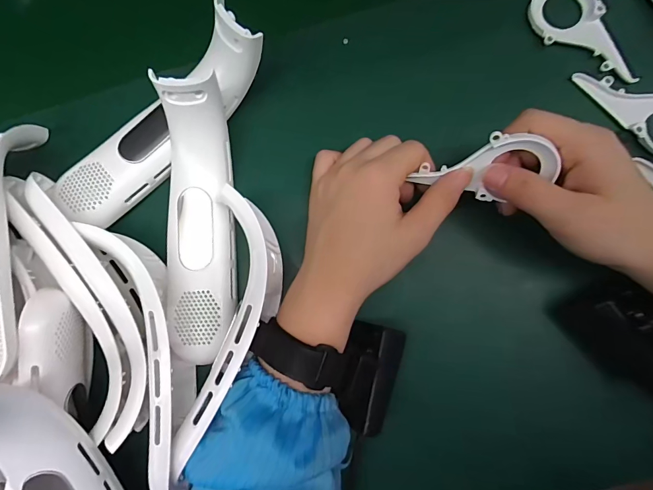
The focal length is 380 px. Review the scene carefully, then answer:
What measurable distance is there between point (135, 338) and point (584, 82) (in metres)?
0.365

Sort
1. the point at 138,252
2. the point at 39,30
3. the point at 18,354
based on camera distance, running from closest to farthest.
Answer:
the point at 18,354
the point at 138,252
the point at 39,30

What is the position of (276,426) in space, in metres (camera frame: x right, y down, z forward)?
(-0.029, 0.103, 0.213)

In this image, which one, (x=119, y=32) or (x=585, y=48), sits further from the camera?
(x=119, y=32)

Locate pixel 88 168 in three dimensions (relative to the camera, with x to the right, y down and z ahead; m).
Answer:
(-0.179, -0.057, 0.272)

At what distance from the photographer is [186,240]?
27.0 centimetres

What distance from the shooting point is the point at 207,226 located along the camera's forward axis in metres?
0.271

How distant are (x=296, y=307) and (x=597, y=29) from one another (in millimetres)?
298

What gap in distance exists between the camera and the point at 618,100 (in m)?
0.282

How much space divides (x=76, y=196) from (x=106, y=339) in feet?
0.359

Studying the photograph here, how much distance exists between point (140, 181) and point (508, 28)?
0.302 m

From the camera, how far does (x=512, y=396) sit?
314 millimetres

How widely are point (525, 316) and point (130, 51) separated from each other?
1.485ft

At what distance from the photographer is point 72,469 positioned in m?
0.227

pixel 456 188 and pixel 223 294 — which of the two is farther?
pixel 223 294

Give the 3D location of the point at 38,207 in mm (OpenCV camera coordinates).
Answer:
(-198, -25, 247)

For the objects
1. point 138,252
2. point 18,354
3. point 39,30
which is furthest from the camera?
point 39,30

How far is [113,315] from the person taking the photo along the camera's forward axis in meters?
0.246

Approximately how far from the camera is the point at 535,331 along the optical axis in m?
0.293

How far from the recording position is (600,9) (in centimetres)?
28.2

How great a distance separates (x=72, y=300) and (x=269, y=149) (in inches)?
7.14

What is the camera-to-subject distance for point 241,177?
304 millimetres

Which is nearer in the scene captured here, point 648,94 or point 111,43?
point 648,94
